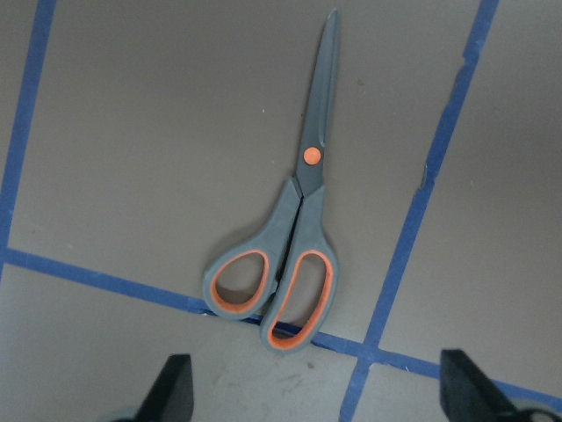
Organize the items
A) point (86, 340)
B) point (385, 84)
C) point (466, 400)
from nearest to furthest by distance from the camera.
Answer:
1. point (466, 400)
2. point (385, 84)
3. point (86, 340)

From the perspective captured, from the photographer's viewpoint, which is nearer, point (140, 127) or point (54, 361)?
point (140, 127)

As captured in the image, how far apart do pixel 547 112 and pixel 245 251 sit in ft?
0.647

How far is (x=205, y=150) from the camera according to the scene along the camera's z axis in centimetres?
24.2

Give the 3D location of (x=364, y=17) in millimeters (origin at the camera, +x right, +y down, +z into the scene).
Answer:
(47, -111, 231)

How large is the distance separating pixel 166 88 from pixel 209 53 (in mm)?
32

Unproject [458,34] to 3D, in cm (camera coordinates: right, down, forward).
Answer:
(10.1, -10.2, 23.3)

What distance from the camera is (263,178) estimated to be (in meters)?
0.245

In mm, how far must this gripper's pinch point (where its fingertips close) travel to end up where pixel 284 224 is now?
99

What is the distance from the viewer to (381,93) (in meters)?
0.238

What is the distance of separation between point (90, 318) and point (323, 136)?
184mm

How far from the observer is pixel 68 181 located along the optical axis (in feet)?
0.801

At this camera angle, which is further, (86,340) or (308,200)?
(86,340)

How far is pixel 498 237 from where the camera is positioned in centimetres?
25.2

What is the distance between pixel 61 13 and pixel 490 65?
9.70 inches

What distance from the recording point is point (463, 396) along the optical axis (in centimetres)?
12.6

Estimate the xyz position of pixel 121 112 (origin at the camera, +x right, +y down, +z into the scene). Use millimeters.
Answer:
(-94, -58, 238)

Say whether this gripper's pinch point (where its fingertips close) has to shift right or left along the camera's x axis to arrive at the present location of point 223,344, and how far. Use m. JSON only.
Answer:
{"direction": "left", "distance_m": 0.050}

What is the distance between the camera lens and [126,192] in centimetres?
24.6

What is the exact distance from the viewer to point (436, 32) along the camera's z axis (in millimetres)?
233

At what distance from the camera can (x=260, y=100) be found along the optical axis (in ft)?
0.780

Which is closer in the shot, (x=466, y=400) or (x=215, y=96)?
(x=466, y=400)

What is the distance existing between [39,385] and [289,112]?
23.8 centimetres

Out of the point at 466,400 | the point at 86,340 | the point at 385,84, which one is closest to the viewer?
the point at 466,400

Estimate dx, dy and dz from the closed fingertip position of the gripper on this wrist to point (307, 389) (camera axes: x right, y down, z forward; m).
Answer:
(0.005, 0.058, 0.107)

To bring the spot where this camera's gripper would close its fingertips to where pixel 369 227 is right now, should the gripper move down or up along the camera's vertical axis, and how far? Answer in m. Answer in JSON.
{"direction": "up", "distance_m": 0.049}

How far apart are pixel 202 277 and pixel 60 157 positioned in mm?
111
